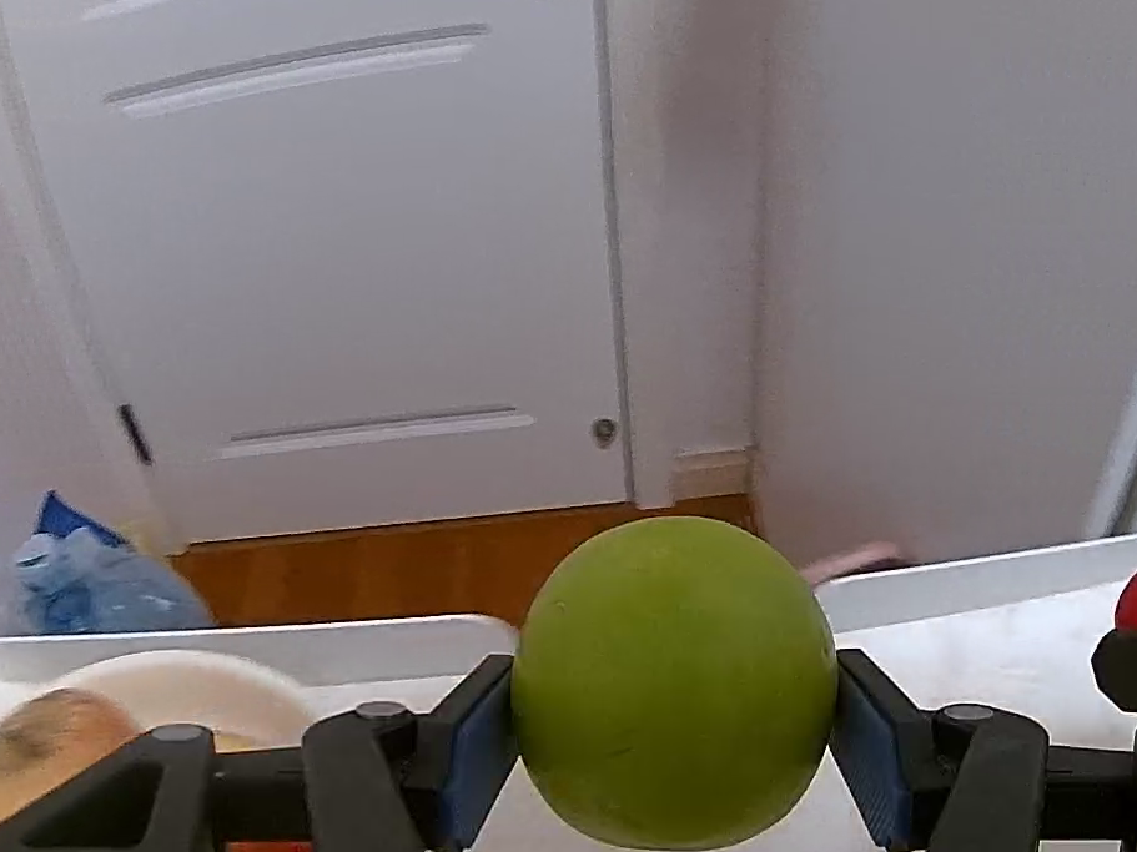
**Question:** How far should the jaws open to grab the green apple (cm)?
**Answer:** 4.6 cm

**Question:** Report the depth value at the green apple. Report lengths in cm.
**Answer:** 11.8 cm

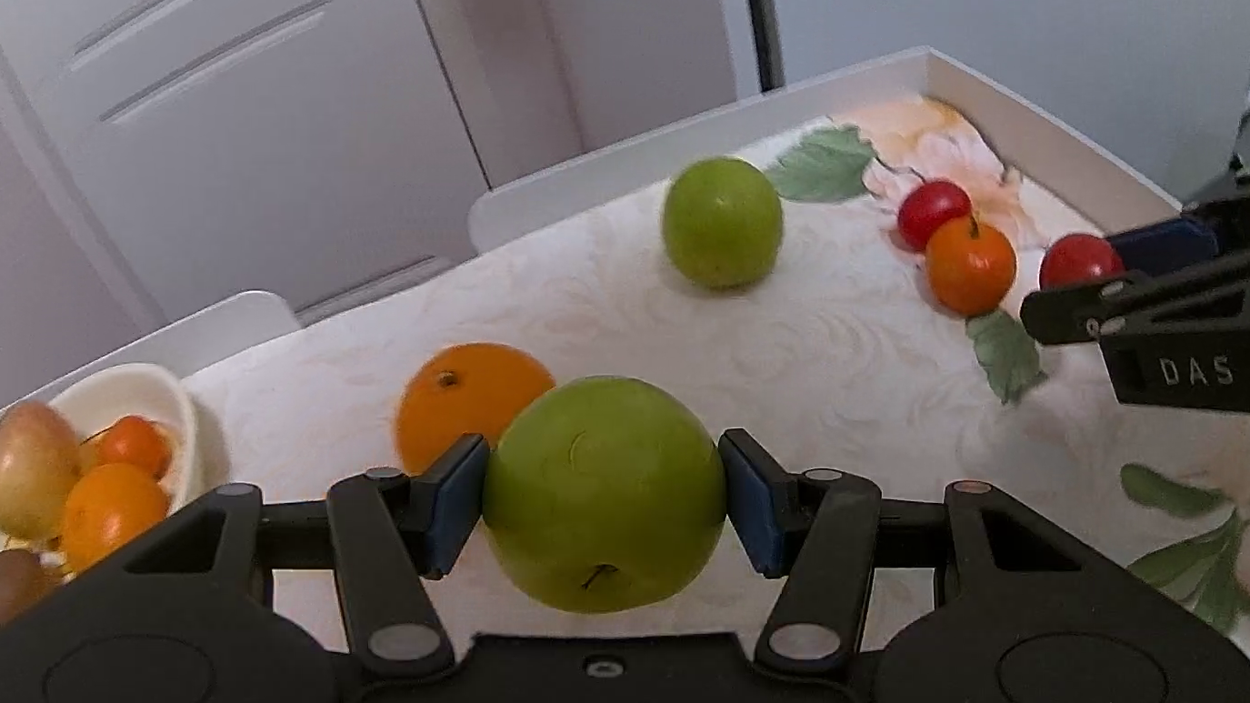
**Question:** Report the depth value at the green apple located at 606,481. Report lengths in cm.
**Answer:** 12.2 cm

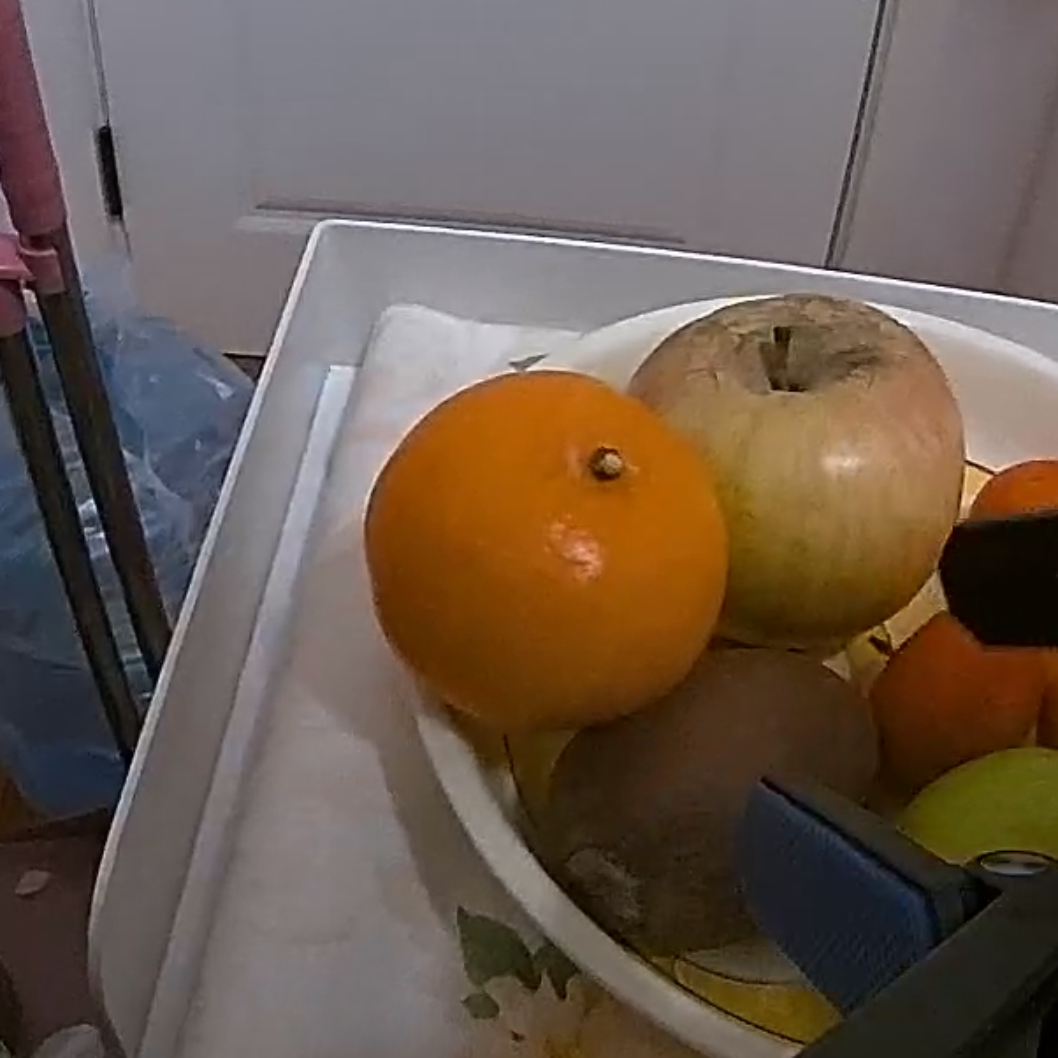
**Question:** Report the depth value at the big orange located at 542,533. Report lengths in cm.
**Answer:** 19.5 cm

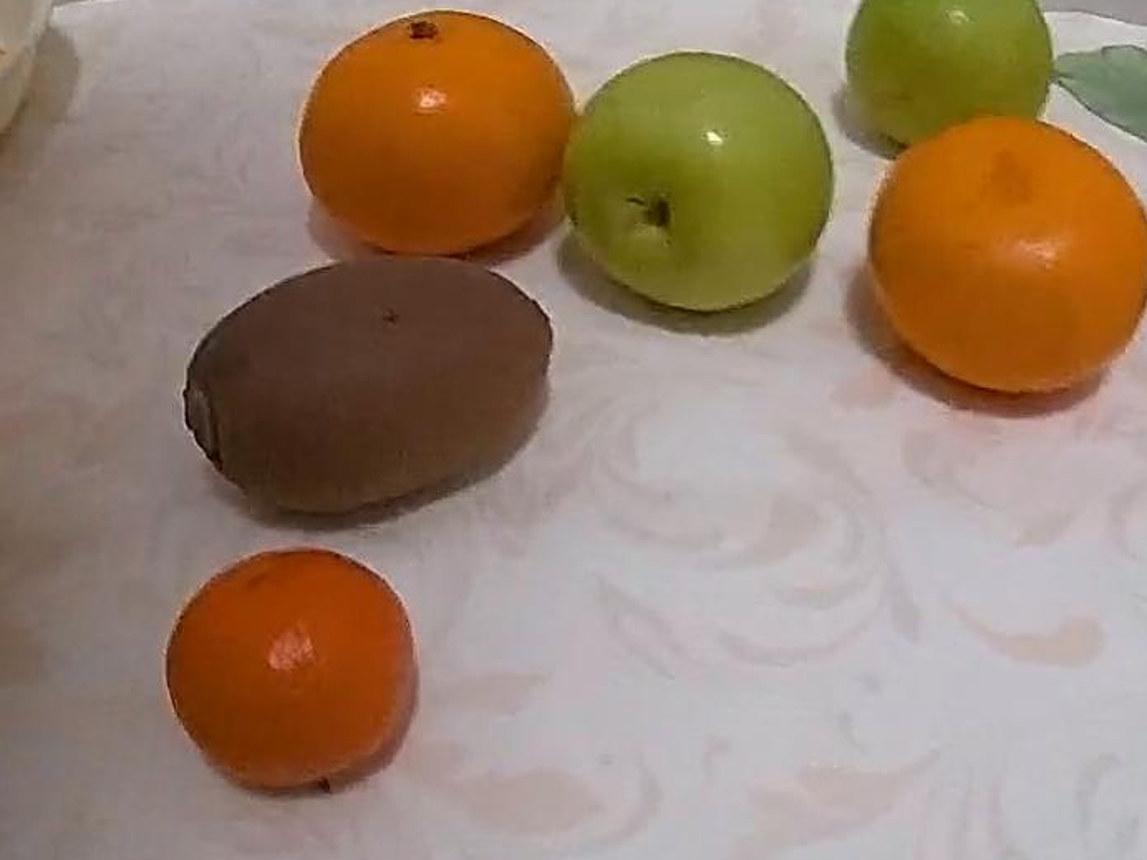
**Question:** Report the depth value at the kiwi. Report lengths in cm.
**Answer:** 19.9 cm

